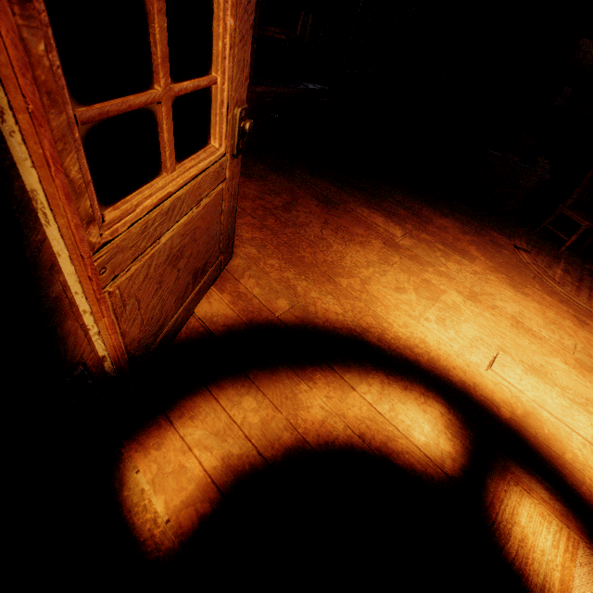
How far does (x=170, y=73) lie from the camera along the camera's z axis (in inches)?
138

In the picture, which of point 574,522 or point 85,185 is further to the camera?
point 574,522

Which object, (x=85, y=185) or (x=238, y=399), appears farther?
(x=238, y=399)

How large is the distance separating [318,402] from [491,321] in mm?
2009

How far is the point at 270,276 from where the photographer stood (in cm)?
256

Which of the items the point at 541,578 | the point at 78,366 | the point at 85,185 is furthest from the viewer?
the point at 541,578

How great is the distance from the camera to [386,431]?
5.97ft

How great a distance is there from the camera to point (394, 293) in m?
2.79

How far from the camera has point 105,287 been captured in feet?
3.58

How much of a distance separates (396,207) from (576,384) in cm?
276

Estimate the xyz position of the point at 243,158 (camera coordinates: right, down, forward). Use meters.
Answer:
(-0.74, -1.92, 4.13)

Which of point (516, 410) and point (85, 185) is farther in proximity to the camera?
point (516, 410)

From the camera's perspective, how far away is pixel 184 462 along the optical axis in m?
1.47

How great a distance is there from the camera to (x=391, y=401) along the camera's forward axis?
1.97 meters

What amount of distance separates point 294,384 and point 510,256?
142 inches

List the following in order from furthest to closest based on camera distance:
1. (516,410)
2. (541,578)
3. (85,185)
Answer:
(516,410)
(541,578)
(85,185)

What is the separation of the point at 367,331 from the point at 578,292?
121 inches

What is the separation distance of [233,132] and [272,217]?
1509 millimetres

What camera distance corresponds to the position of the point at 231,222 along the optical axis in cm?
227

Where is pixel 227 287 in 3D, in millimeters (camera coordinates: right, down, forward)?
(-549, -70, 2357)

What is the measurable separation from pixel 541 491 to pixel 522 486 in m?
0.13

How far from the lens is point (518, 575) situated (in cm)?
142

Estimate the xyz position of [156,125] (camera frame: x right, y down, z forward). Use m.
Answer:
(-0.54, -0.66, 1.14)
